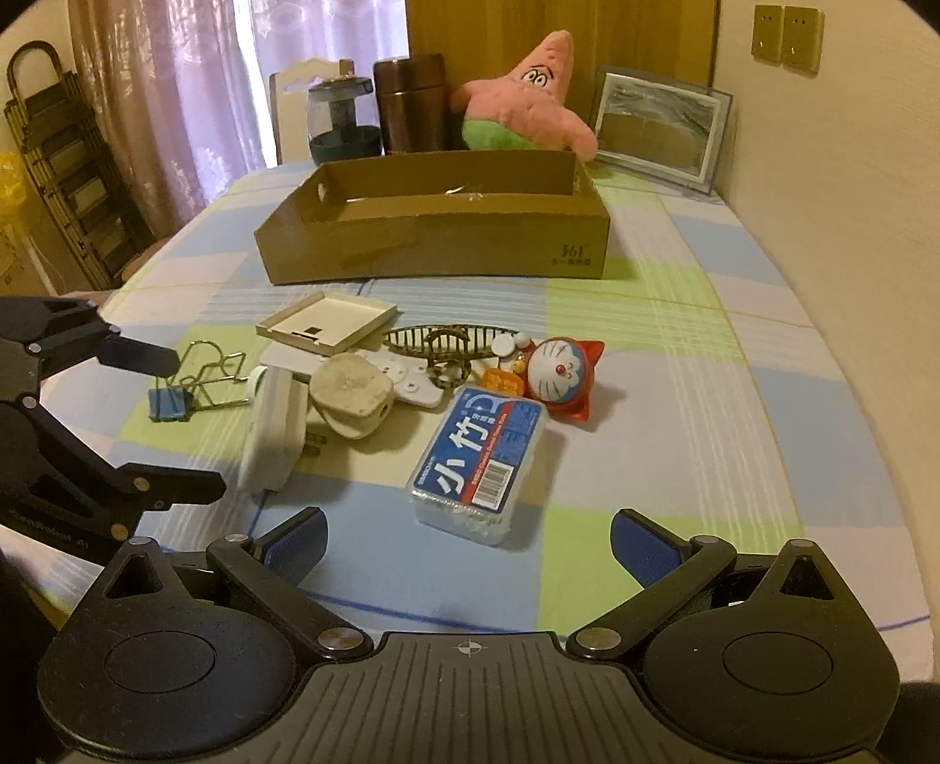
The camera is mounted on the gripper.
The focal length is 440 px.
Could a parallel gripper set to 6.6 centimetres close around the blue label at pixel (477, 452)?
yep
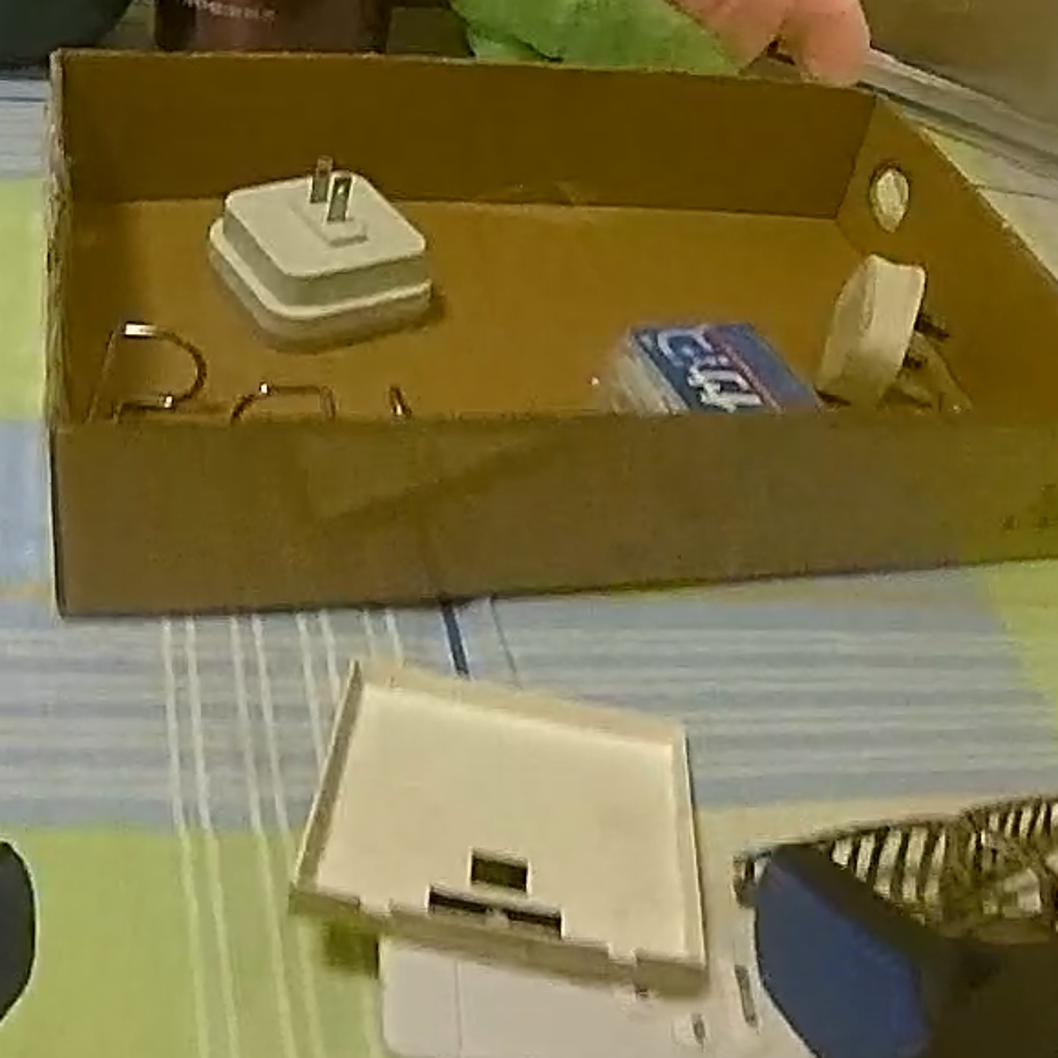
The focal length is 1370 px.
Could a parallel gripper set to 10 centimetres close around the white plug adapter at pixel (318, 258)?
yep
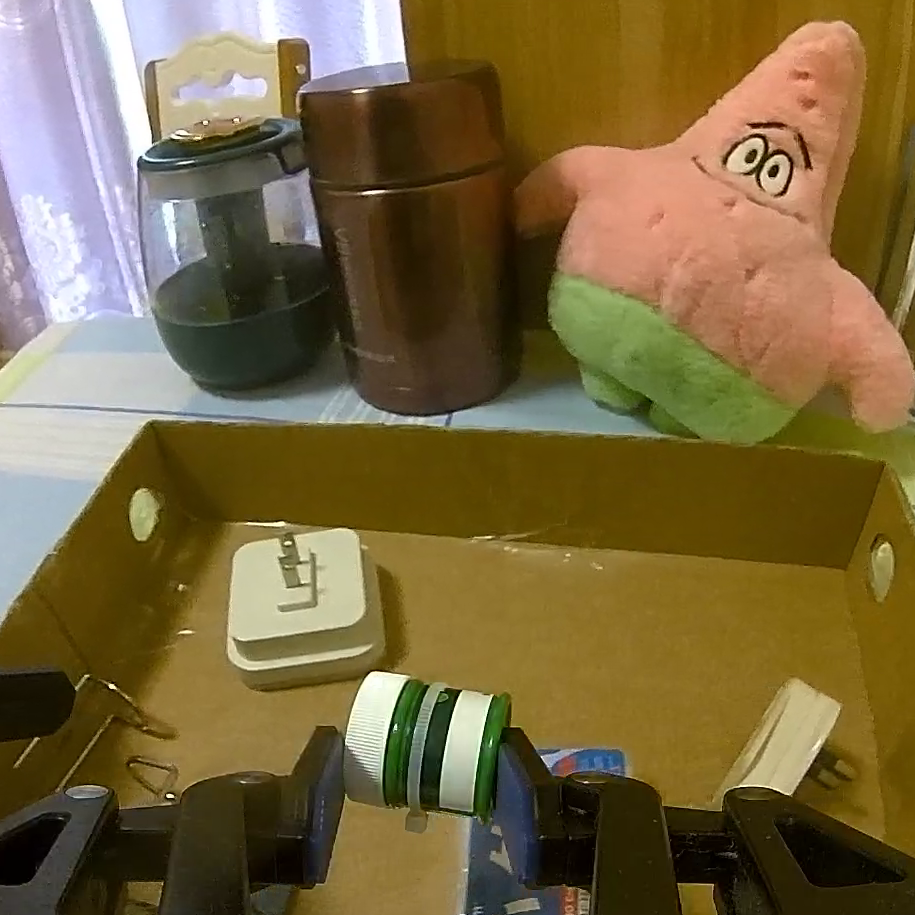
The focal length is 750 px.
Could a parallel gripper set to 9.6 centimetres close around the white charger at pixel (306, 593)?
yep
